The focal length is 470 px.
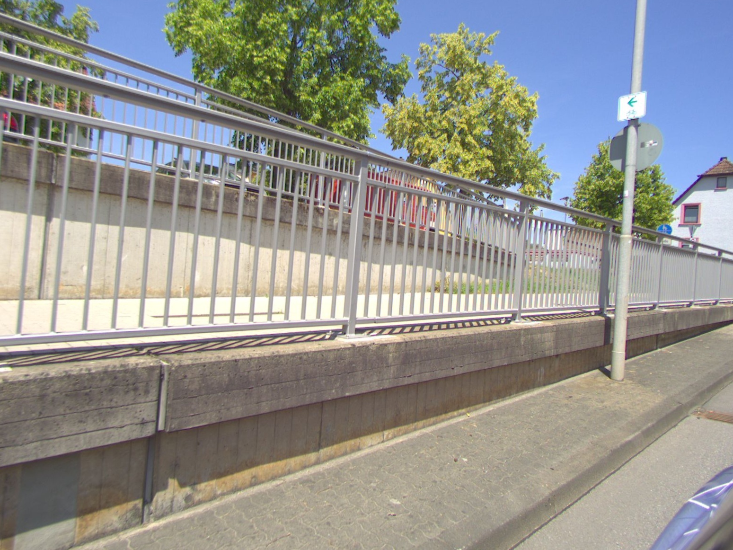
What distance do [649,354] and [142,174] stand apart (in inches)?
305

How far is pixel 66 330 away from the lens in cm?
298

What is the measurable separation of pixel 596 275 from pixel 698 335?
5059 mm

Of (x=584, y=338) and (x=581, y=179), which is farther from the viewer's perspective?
(x=581, y=179)

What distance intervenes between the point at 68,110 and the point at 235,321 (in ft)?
6.93

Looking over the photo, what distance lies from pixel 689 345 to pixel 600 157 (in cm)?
2411

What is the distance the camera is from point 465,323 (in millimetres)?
4576

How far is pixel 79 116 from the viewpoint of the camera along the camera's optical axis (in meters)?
2.04

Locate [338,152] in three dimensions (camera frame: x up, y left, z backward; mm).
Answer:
(814, 201, -3237)

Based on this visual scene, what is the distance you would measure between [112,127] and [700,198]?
49265 millimetres

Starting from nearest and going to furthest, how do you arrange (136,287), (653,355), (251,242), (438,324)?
1. (438,324)
2. (136,287)
3. (251,242)
4. (653,355)

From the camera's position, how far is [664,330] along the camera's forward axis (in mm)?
8077

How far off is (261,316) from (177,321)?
0.96 metres

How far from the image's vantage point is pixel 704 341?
9.27 m

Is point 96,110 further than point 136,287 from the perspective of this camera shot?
No

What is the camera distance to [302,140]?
2.96m

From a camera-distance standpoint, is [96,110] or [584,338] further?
[584,338]

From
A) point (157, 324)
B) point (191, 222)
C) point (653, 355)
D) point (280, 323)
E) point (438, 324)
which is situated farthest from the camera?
point (653, 355)

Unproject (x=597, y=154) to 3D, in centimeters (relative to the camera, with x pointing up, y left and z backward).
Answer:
(700, -1381, -2959)

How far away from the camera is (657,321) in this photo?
7.72 metres

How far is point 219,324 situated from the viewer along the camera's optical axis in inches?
146

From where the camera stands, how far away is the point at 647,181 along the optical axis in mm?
27626

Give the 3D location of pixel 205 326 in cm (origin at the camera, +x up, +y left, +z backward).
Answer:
(-39, 126, -359)
